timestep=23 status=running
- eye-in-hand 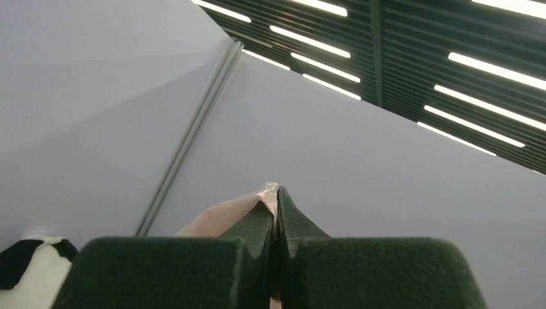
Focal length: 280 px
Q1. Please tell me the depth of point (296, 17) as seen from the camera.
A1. 2961 mm.

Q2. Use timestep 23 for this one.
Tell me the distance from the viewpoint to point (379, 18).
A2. 2227 mm.

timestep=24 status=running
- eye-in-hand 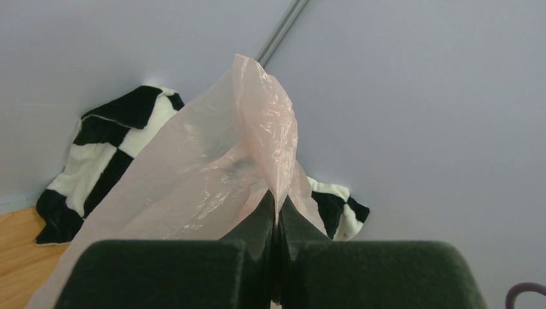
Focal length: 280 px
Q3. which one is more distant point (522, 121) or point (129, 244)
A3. Point (522, 121).

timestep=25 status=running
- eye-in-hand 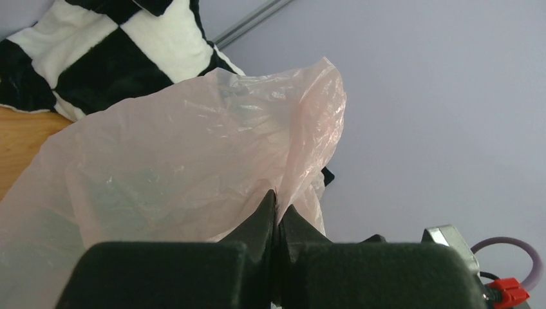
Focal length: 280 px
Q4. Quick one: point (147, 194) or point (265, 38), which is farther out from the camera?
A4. Point (265, 38).

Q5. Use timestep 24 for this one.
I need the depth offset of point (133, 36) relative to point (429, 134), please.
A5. -138 mm.

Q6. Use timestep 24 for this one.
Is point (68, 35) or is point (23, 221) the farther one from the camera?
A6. Point (23, 221).

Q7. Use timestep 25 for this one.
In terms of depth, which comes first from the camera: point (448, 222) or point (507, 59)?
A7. Point (507, 59).

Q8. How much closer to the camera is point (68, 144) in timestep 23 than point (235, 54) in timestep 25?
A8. 262 mm.

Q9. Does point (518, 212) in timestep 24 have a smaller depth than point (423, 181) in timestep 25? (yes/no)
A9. Yes.

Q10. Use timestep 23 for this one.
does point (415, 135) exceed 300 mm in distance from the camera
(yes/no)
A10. Yes.

